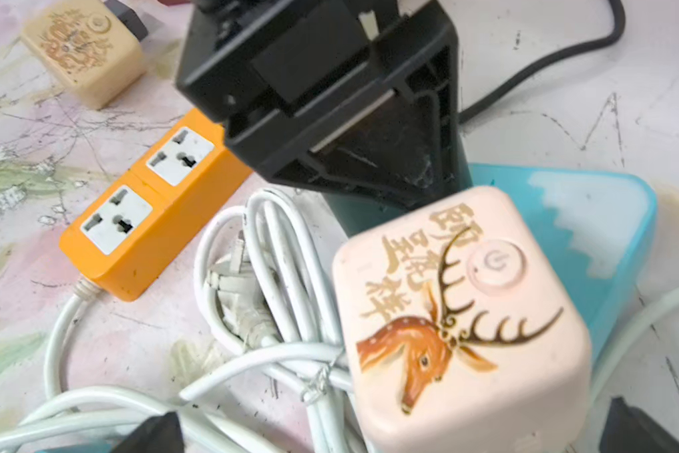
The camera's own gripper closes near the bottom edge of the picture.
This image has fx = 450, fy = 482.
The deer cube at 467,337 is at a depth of 10.2 cm.
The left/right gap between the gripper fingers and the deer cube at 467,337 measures 1.8 cm right.
